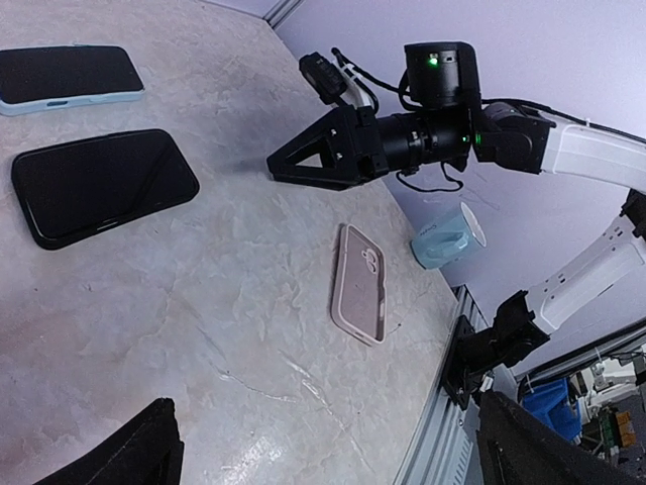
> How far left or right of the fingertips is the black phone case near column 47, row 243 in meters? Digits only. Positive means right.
-0.173
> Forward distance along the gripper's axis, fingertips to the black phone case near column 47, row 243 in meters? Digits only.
0.097
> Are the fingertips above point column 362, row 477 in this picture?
yes
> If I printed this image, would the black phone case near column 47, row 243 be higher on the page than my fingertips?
yes
